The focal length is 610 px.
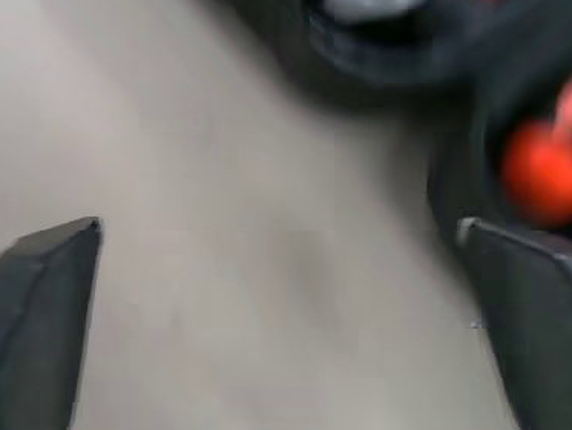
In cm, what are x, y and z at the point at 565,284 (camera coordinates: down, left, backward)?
(0.9, -3.4, -7.7)

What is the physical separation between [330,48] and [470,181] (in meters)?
0.047

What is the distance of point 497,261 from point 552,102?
0.092m

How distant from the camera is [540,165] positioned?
0.522 feet

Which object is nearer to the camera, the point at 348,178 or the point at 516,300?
the point at 516,300

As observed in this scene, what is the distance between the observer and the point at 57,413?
0.244 ft

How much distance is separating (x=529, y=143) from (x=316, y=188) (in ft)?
0.190

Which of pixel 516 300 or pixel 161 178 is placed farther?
pixel 161 178

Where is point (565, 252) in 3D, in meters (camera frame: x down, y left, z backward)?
(0.005, -0.036, -0.081)

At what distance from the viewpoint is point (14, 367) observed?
6.2 centimetres

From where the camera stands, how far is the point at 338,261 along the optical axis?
0.477ft

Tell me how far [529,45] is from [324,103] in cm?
5.7

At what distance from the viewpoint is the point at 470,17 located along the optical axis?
0.161 meters

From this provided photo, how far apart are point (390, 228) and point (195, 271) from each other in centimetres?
5.2

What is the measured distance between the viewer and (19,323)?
64 millimetres

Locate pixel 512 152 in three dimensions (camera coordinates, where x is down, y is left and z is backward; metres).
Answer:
(-0.016, -0.059, -0.162)

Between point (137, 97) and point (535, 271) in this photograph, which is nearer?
point (535, 271)

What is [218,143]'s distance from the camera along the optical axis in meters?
0.149

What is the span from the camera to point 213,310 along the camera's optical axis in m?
0.129

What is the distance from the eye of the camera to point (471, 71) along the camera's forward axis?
0.160 metres

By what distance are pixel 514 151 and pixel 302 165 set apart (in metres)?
0.056
